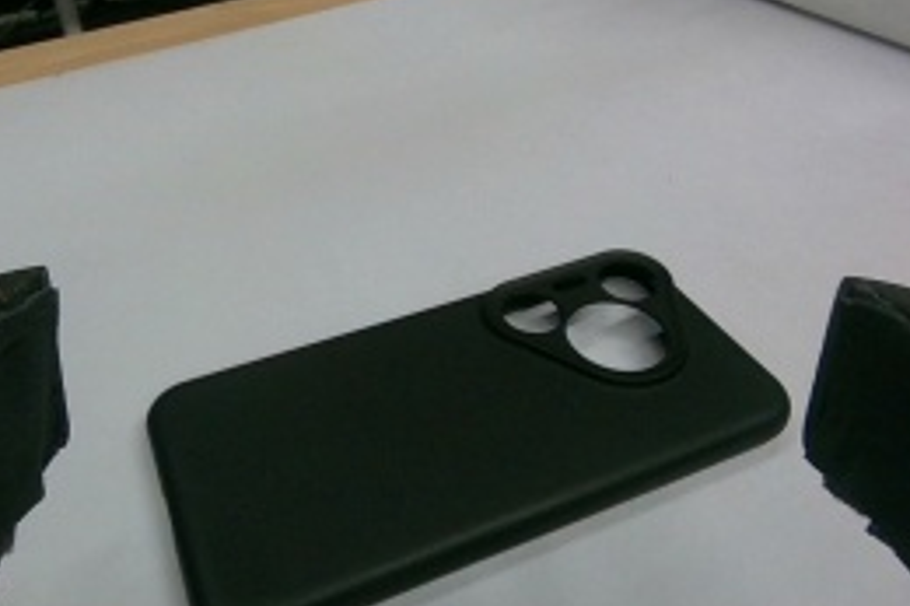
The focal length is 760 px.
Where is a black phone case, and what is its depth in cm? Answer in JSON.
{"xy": [393, 450], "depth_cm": 19.3}
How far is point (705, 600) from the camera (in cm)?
17.2
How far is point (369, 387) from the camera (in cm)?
20.9
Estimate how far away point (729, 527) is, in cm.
18.6
